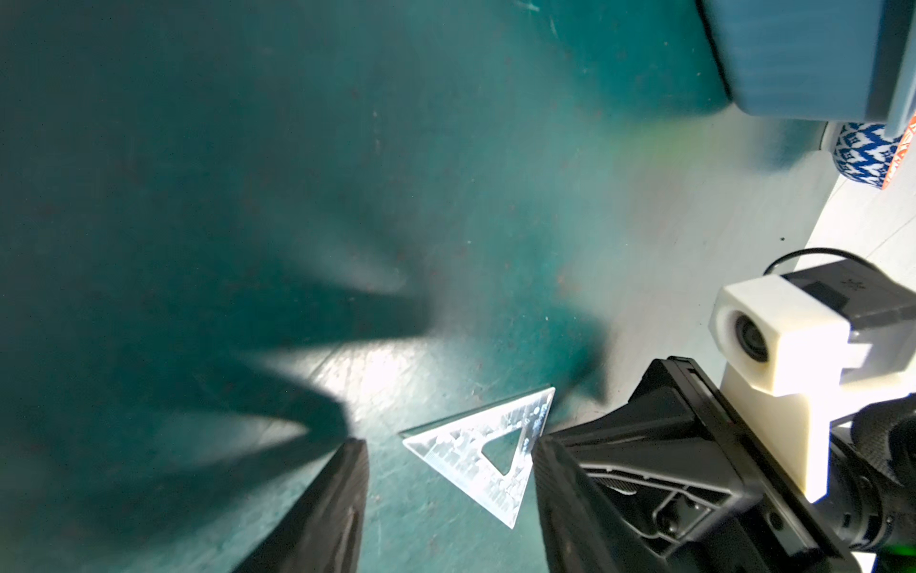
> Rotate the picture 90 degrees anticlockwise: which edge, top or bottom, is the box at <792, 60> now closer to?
Top.
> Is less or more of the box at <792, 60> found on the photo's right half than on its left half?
More.
